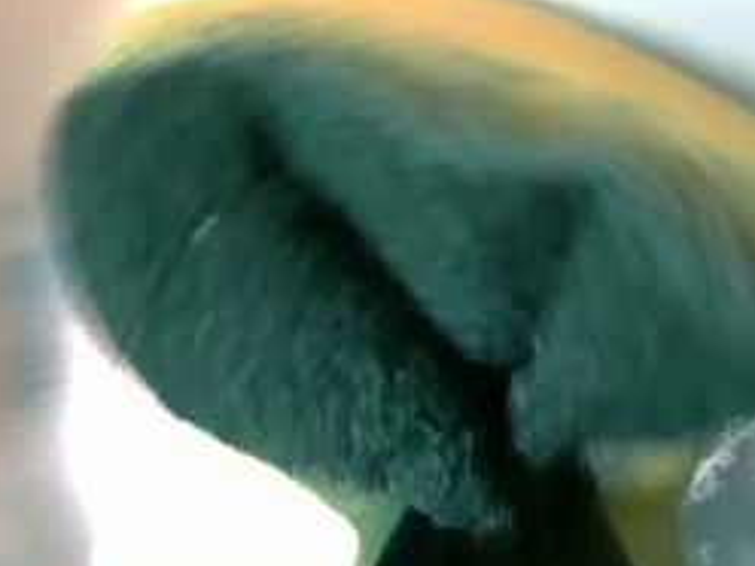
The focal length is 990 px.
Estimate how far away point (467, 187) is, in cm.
9.4
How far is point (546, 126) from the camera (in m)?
0.09
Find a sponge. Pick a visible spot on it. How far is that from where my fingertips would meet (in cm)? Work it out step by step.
Where the fingertips would meet: at (502, 528), depth ≈ 9.5 cm
Sponge: at (455, 257), depth ≈ 9.5 cm
Forward = object depth - fingertip depth = 9.5 - 9.5 = 0.0 cm
Right of the fingertips ≈ -0.5 cm
Down from the fingertips ≈ -2.6 cm
Total distance = sqrt(forward^2 + right^2 + down^2) = sqrt(0.0^2 + (-0.5)^2 + (-2.6)^2) = 2.6 cm
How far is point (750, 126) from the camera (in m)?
0.09
